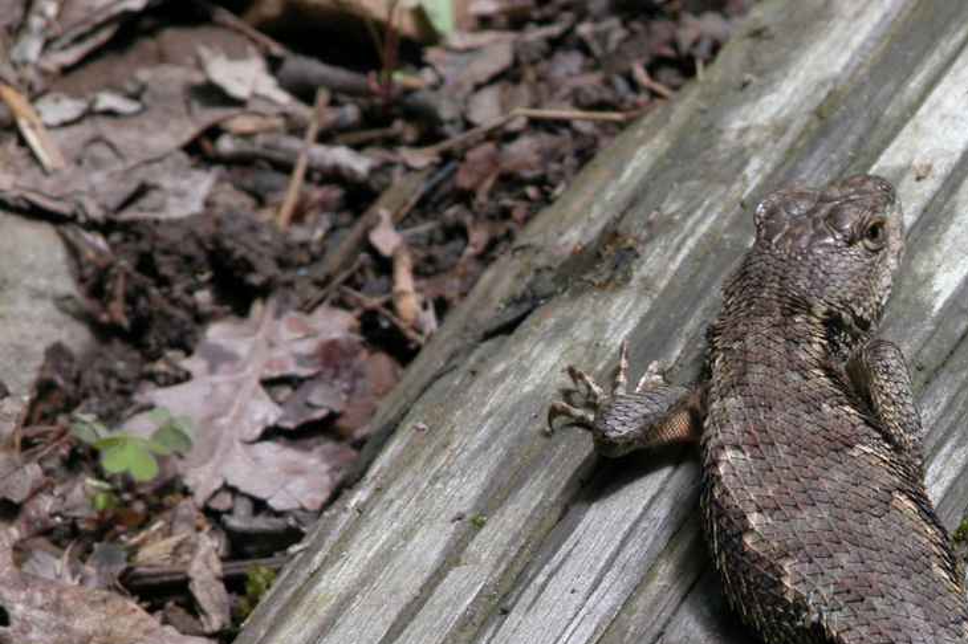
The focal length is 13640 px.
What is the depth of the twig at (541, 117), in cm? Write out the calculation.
Edge pixels: (417, 152), (639, 114)
Actual size ≈ 2.3 cm
Size in the image = sqrt((639 - 417)^2 + (152 - 114)^2) = 225 px
Distance from the camera = focal length * actual size / size in the image = 13640 * 2.3 / 225 = 139.4 cm
